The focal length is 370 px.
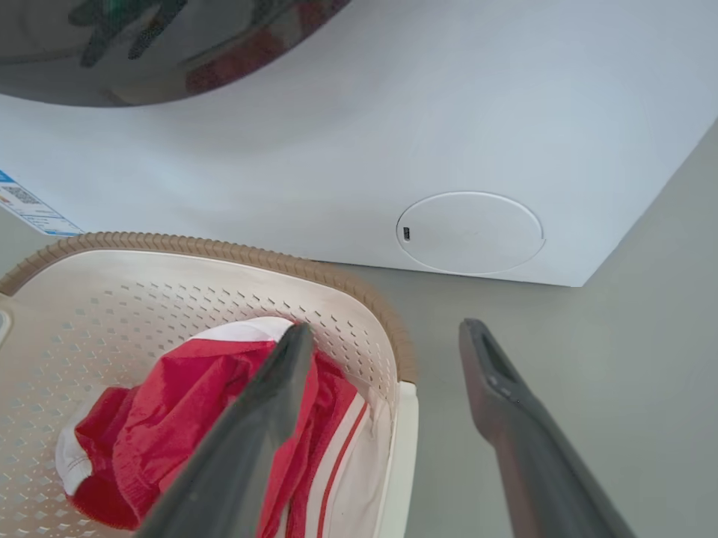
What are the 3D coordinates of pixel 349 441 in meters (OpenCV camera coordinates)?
(-0.006, 0.113, 0.243)

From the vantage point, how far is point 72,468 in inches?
9.80

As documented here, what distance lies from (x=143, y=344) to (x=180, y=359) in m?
0.090

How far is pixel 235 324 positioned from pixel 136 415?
3.33 inches

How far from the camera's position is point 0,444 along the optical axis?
0.818ft

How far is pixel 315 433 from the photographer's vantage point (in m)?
0.241

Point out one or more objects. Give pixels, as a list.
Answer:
- handle [405, 447]
- round cover [469, 232]

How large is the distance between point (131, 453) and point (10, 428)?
10.0cm

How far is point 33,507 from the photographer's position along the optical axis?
255 millimetres

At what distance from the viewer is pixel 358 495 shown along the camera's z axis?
0.236 meters

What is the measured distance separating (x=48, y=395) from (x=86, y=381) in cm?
2.6

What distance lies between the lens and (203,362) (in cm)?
26.2

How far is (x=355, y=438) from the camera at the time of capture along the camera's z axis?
245 millimetres

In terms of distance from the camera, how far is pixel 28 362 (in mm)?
267

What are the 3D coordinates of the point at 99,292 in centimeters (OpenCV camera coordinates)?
(-19.9, 1.8, 28.8)
